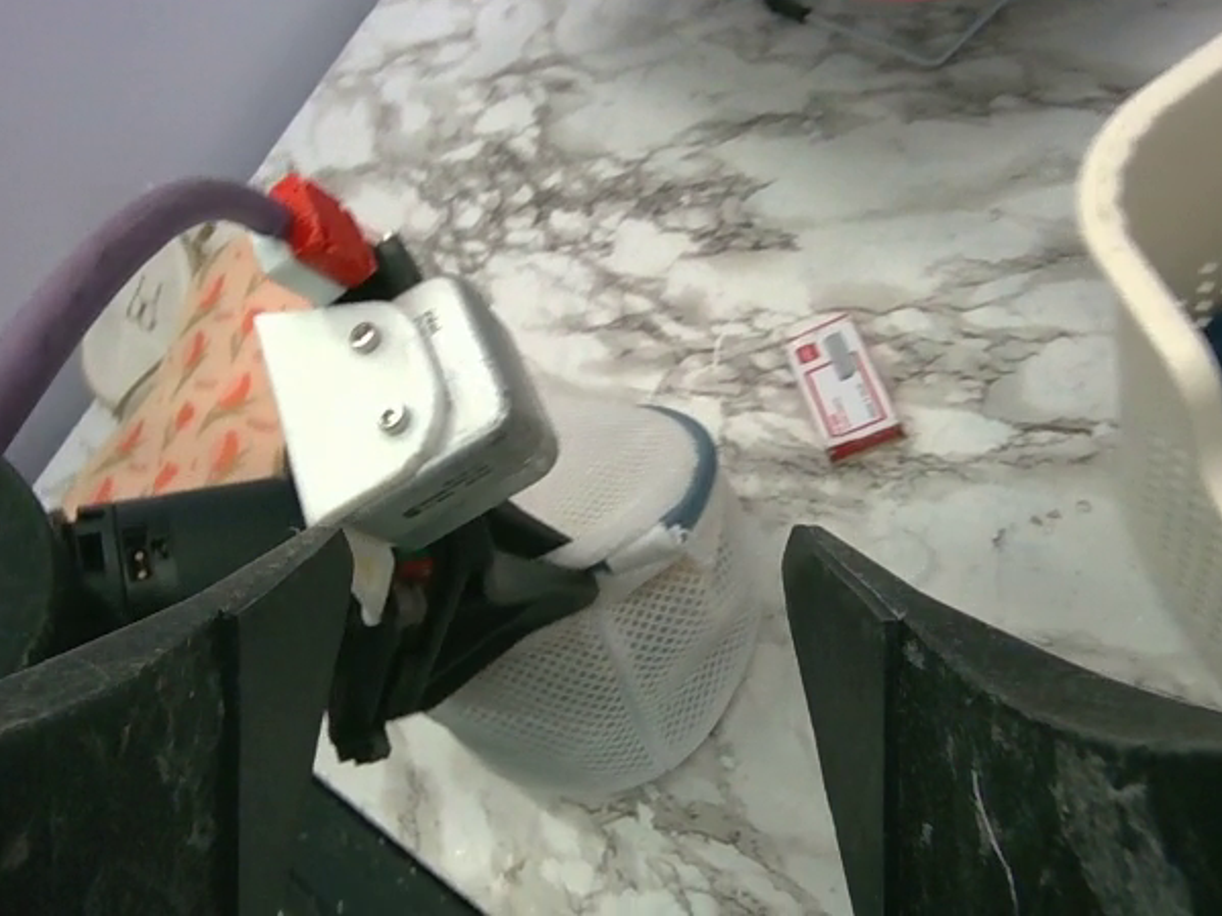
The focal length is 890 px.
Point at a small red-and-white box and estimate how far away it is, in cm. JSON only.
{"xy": [857, 417], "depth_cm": 41.7}
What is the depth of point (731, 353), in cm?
48.5
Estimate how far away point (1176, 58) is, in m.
0.45
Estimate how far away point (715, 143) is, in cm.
56.6
